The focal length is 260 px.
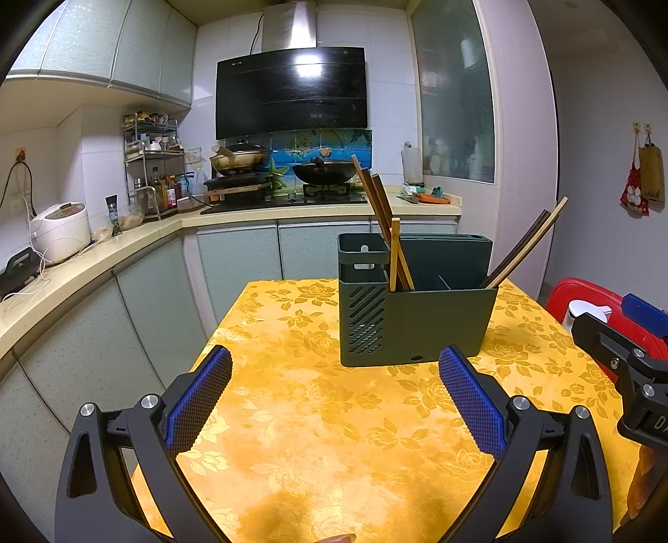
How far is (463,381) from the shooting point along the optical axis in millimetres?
80

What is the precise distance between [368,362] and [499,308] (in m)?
0.313

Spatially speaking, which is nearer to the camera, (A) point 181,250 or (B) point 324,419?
(B) point 324,419

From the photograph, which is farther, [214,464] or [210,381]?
[214,464]

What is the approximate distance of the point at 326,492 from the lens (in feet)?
0.560

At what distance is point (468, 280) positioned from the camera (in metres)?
0.322

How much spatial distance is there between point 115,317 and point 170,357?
34.7 cm

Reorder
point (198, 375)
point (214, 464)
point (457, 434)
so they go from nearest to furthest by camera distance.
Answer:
point (198, 375) < point (214, 464) < point (457, 434)

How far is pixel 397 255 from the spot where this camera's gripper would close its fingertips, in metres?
0.148

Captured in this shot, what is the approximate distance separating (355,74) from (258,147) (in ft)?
2.182

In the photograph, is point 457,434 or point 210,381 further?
point 457,434

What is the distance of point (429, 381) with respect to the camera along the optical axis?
0.295 m

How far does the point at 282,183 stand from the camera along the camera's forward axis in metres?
1.427

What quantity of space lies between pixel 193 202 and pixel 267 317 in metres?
1.057

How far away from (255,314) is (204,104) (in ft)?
4.912

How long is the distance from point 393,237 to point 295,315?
0.896 ft

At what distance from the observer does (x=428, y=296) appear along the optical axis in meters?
0.283

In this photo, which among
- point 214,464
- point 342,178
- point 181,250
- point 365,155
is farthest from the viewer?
point 365,155

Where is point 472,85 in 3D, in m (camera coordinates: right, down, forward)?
(0.525, -0.721, 0.659)

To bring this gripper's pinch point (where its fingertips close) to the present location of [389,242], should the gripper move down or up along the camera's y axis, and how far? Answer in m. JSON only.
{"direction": "up", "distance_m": 0.071}

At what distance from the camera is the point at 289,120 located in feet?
3.832

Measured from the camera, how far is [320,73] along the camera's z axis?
1.057 meters

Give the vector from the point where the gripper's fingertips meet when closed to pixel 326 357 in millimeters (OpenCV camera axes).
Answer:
(-9, 77, 220)

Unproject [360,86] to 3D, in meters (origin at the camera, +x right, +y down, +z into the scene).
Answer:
(0.143, -1.020, 1.096)

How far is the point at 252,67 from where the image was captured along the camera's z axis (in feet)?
3.319

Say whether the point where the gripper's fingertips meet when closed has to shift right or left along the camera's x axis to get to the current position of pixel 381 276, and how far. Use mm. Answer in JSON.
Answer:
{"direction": "right", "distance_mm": 55}

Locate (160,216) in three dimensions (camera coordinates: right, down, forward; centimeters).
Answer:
(-83.4, -29.7, 101.8)
